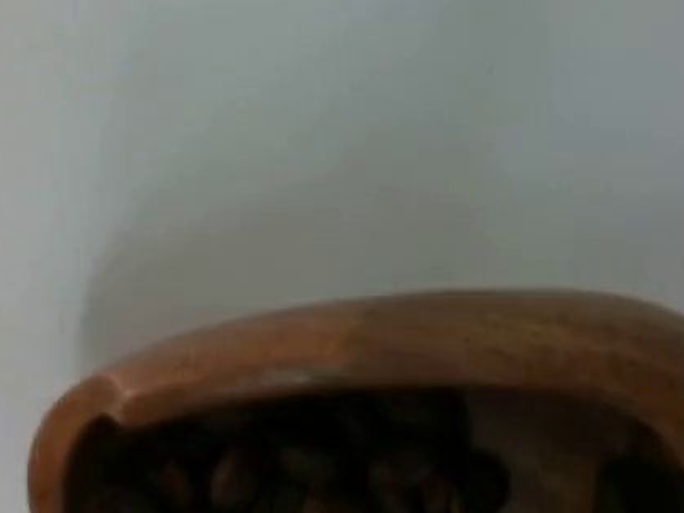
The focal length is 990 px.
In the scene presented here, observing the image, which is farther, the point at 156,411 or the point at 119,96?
the point at 119,96

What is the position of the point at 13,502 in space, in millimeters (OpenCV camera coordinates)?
(-55, 41, 166)

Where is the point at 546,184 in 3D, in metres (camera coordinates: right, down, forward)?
(0.031, -0.011, 0.152)

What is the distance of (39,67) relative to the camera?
152 millimetres

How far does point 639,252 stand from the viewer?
0.154m

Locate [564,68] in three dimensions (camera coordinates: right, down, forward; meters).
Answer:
(0.033, -0.028, 0.149)

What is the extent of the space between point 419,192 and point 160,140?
0.135 ft

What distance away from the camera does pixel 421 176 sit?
153 millimetres

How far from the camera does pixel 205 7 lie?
0.149 metres

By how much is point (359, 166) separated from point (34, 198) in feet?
0.168

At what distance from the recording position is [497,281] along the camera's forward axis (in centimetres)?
15.6

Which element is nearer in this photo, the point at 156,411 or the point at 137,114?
the point at 156,411

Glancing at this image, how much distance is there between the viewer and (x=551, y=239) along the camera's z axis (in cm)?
15.4

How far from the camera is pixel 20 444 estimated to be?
0.537 ft

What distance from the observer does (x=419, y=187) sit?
0.153 meters

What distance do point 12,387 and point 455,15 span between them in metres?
0.092

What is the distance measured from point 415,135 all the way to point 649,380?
0.064 metres

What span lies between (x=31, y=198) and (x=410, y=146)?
0.060 metres

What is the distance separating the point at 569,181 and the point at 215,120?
2.17 inches

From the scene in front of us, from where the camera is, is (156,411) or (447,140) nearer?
(156,411)

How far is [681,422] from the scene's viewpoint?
0.101m
